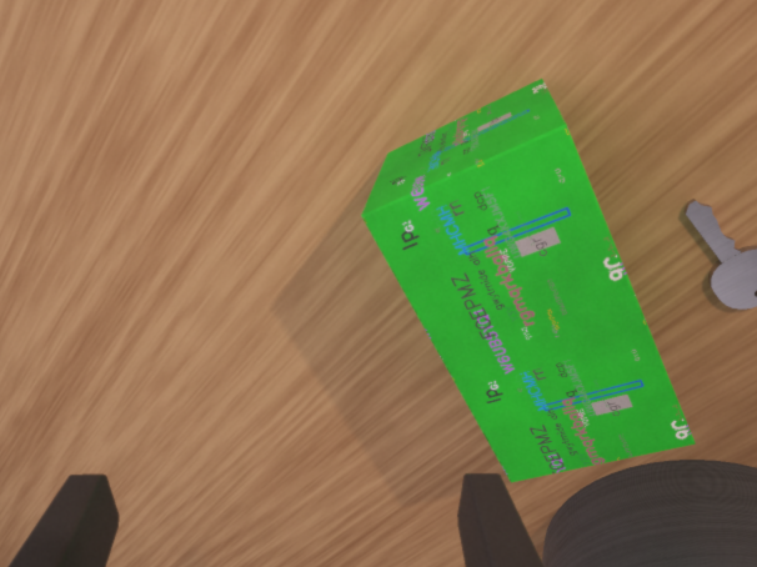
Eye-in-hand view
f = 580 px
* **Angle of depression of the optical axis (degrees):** 59
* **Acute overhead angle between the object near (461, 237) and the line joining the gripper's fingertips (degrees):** 61
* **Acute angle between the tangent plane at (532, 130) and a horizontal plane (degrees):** 90
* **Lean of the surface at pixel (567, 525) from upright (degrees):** 10
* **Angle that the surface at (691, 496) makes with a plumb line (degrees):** 9
